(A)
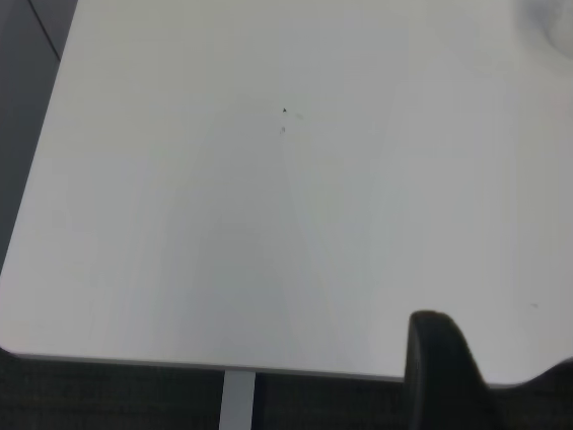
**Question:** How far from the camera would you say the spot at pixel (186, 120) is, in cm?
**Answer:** about 56 cm

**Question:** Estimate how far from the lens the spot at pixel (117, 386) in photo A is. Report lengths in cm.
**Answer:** about 131 cm

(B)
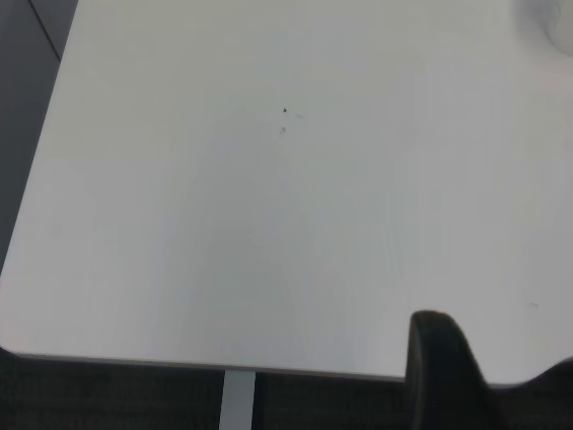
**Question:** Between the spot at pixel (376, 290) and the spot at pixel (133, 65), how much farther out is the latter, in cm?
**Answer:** about 11 cm

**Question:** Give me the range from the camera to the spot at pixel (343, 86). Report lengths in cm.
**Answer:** about 57 cm

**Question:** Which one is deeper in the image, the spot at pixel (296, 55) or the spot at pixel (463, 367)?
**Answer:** the spot at pixel (296, 55)

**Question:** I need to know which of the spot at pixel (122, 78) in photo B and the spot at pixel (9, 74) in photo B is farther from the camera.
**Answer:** the spot at pixel (9, 74) in photo B

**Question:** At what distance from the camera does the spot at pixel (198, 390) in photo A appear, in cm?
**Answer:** about 130 cm

